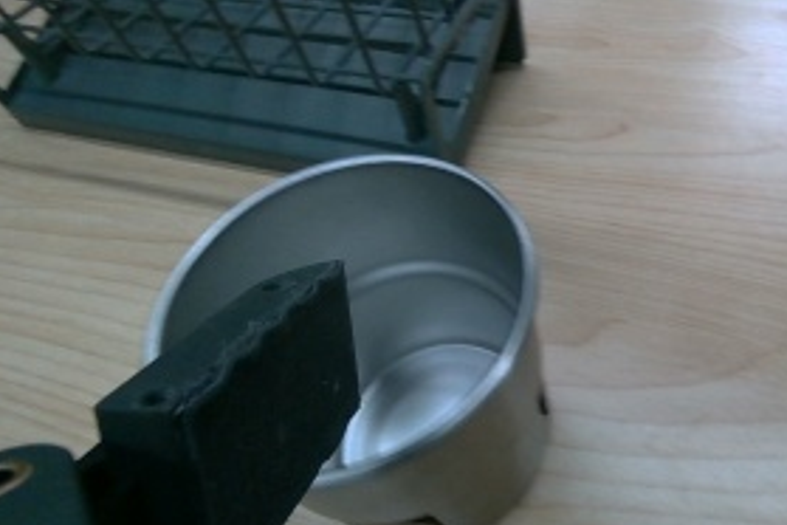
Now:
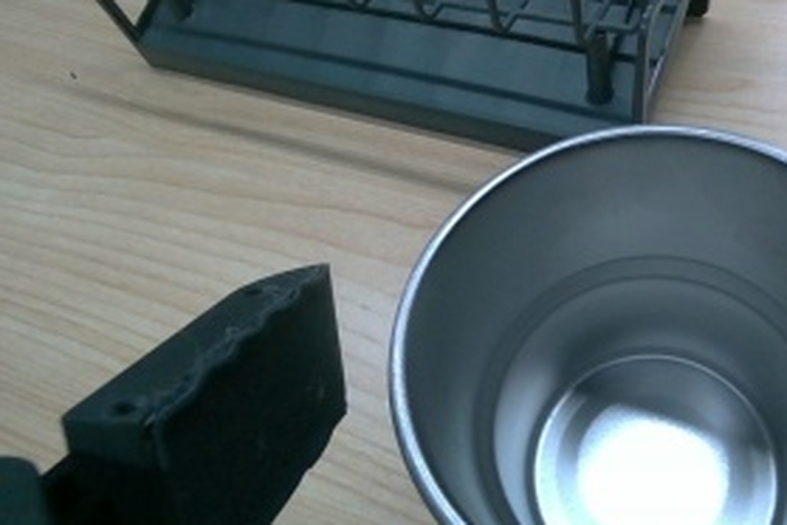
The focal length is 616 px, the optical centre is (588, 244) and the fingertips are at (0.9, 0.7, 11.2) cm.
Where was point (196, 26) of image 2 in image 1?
[63, 89]
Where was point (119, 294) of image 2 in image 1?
out of view
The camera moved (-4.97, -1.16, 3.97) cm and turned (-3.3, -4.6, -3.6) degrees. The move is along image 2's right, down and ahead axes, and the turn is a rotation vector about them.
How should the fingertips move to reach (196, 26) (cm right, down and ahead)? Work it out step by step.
Same point in image 1: (63, 89)
Lens distortion: small
With the camera's turn undone = (63, 89) rotated by (3.3, 4.6, 3.6) degrees = (146, 32)
Shift in x = 146 − 196 = -50 px
Pixels from centre = 146 − 588 = -442 px
Depth = (focal length × move right − pixels from centre × move ahead) ÷ shift = (616 × (-4.97) − (-442) × 3.97) ÷ (-50) = (-3061.52 − (-1754.74)) ÷ (-50) = -1306.78 ÷ (-50) = 26.1 cm
Right of the camera ≈ -16.8 cm
Down from the camera ≈ -9.4 cm
From the fingertips = (right, down, depth) − fingertips = (-16.8, -9.4, 26.1) − (0.9, 0.7, 11.2) = (-17.7, -10.1, 14.9) cm
Between the fingers? no
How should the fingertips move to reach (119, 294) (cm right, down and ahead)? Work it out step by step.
Same point in image 1: out of view, so can't triangulate
Depth ≈ 20.4 cm
Right of the camera ≈ -15.7 cm
Down from the camera ≈ 1.7 cm
From the fingertips = (right, down, depth) − fingertips = (-15.7, 1.7, 20.4) − (0.9, 0.7, 11.2) = (-16.6, 1.0, 9.2) cm
Between the fingers? no
